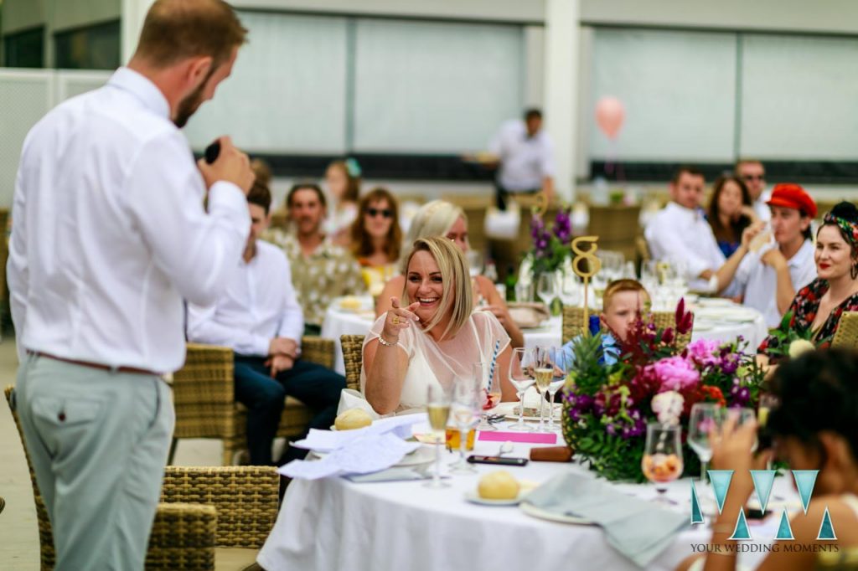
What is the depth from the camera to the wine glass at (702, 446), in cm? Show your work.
Edge pixels: (716, 404), (701, 480)
Actual size across the line of sight ≈ 15.5 cm
Apparent size = √((716 − 701)² + (480 − 404)²) = 77 px
Focal length ≈ 1790 px
Distance from the camera = focal length × actual size / apparent size = 1790 × 15.5 / 77 = 360.3 cm
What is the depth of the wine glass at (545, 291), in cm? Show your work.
Edge pixels: (545, 272), (547, 306)
Actual size across the line of sight ≈ 16.4 cm
Apparent size = √((547 − 545)² + (306 − 272)²) = 34 px
Distance from the camera = focal length × actual size / apparent size = 1790 × 16.4 / 34 = 863.4 cm
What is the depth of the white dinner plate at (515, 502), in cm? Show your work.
Edge pixels: (464, 497), (524, 498)
Actual size across the line of sight ≈ 12.5 cm
Apparent size = √((524 − 464)² + (498 − 497)²) = 60 px
Distance from the camera = focal length × actual size / apparent size = 1790 × 12.5 / 60 = 372.9 cm
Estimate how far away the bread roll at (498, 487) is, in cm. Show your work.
Edge pixels: (476, 486), (520, 486)
Actual size across the line of sight ≈ 9.2 cm
Apparent size = 520 − 476 = 44 px
Distance from the camera = focal length × actual size / apparent size = 1790 × 9.2 / 44 = 374.3 cm
